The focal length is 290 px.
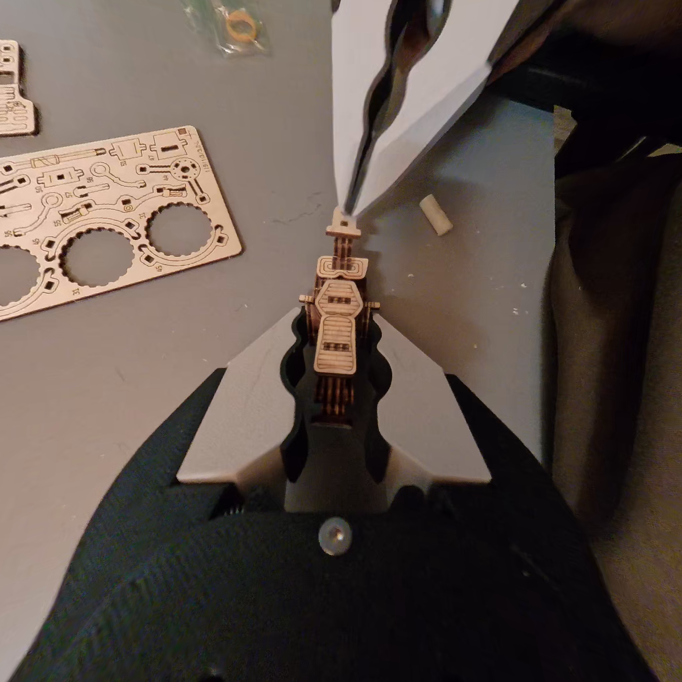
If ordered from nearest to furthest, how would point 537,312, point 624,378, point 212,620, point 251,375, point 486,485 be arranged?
point 212,620 → point 486,485 → point 251,375 → point 624,378 → point 537,312

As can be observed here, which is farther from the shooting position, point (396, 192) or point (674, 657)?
point (396, 192)

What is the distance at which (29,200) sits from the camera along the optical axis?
0.148m

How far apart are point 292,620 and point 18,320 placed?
0.591 ft

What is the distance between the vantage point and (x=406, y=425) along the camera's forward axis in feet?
0.248

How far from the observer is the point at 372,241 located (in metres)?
0.175

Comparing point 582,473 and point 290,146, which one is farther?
point 290,146

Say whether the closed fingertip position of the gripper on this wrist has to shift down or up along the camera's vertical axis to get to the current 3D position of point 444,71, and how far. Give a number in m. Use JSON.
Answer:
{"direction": "up", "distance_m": 0.077}

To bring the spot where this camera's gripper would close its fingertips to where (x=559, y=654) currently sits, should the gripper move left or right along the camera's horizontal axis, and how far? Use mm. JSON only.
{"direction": "right", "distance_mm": 29}

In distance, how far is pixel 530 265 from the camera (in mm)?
187

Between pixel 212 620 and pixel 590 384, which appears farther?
pixel 590 384

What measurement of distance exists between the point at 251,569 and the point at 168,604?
12mm

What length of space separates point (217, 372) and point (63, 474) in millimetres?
97

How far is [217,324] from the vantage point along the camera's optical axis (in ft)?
0.489

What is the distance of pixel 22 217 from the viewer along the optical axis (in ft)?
0.477

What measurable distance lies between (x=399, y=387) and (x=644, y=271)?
0.515ft

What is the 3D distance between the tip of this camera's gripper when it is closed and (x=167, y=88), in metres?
0.183

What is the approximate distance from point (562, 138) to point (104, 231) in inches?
15.31

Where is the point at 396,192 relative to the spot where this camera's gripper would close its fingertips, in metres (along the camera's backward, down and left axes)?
(-0.034, -0.082, -0.036)

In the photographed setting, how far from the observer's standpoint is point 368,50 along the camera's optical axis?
101mm

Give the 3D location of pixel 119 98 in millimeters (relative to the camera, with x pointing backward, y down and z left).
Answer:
(-173, -146, 134)

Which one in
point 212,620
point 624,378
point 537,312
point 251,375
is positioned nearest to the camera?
point 212,620

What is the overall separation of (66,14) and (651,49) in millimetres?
388

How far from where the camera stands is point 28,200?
0.485ft

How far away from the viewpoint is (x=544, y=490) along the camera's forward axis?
6.1 centimetres

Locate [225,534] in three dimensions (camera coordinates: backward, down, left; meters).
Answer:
(-0.050, 0.034, 0.020)

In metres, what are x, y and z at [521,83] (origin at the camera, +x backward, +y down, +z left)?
(-0.209, -0.188, -0.132)
